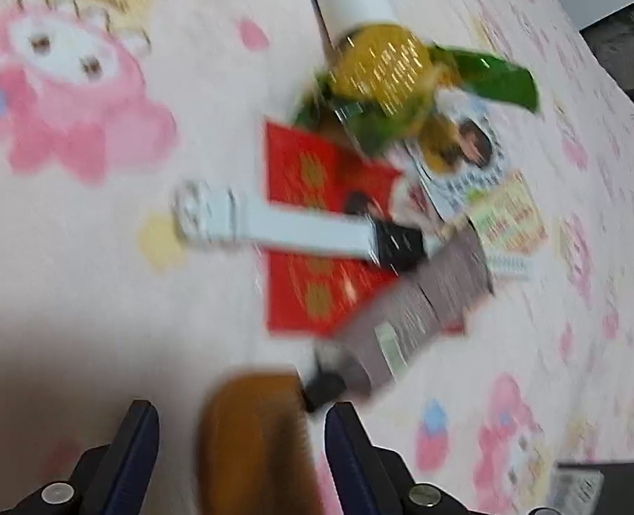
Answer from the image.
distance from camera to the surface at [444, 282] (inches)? 7.7 inches
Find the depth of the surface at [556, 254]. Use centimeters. 30.9 centimeters
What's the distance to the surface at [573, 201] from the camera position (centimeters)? 37.0 centimeters
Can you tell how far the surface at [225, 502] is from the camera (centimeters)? 11.8 centimeters
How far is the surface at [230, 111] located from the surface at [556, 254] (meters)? 0.275 meters
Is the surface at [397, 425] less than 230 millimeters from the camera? Yes
